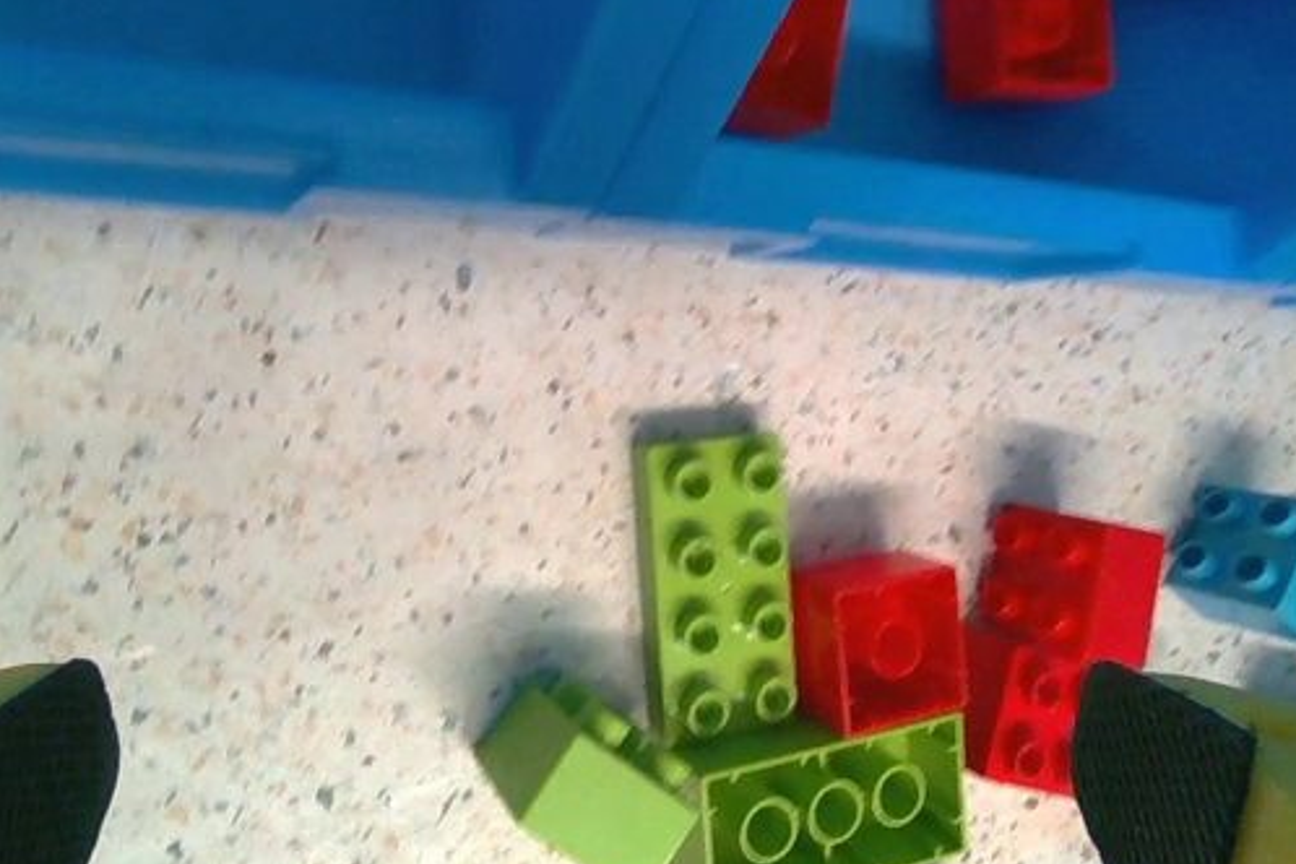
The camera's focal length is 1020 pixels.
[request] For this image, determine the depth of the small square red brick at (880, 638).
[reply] About 214 millimetres
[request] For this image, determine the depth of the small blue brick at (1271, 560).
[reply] About 249 millimetres
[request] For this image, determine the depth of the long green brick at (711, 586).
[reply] About 214 millimetres
